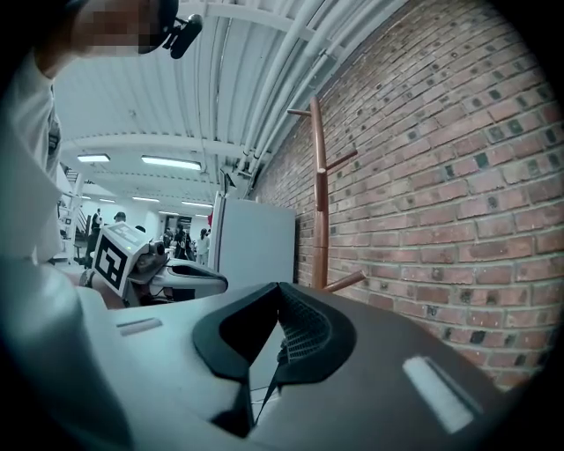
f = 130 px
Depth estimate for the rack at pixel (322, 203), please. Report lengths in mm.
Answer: Approximately 262 mm.
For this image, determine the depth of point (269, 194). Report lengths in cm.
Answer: Looks like 184.0 cm.
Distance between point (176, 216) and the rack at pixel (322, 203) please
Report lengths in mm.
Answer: About 5299 mm.
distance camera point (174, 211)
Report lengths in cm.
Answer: It's about 368.0 cm away.
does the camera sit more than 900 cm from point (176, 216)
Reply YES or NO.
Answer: NO
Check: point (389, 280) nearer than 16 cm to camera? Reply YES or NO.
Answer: NO
